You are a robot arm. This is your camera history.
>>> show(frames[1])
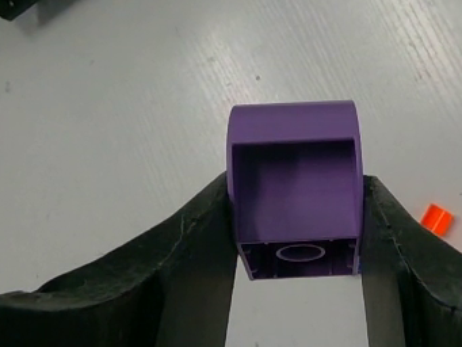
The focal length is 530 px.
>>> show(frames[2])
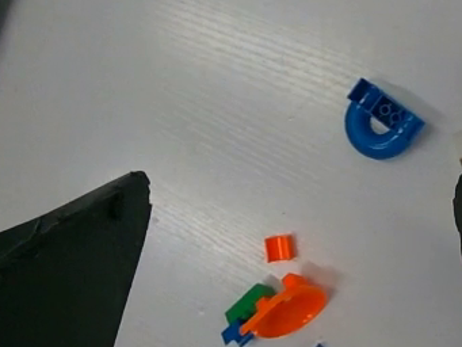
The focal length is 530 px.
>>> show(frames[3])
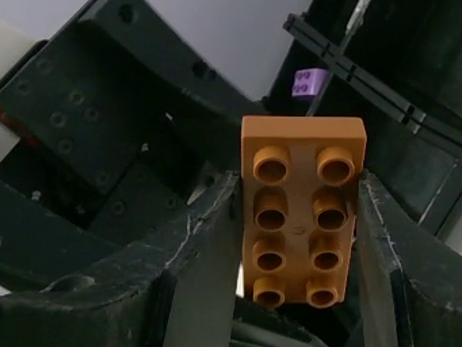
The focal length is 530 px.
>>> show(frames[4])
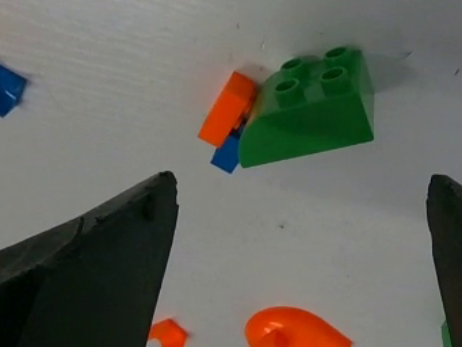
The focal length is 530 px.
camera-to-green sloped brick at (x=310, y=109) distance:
16.8 centimetres
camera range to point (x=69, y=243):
10.1 centimetres
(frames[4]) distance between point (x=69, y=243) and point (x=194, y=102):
11.9 centimetres
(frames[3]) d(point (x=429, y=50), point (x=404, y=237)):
45.9 centimetres
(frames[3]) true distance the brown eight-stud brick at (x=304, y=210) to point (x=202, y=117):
6.7 centimetres
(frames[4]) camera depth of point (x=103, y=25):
20.0 centimetres
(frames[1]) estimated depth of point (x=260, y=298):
37.5 centimetres
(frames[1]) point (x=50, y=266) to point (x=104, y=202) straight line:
6.9 centimetres
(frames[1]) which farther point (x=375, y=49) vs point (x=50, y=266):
point (x=50, y=266)
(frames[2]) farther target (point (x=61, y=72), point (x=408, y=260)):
point (x=61, y=72)
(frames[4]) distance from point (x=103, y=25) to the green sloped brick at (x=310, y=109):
8.6 centimetres
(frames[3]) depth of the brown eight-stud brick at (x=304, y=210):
14.6 centimetres
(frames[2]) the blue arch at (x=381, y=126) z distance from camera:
32.5 centimetres
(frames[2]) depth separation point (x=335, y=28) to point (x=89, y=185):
8.2 centimetres
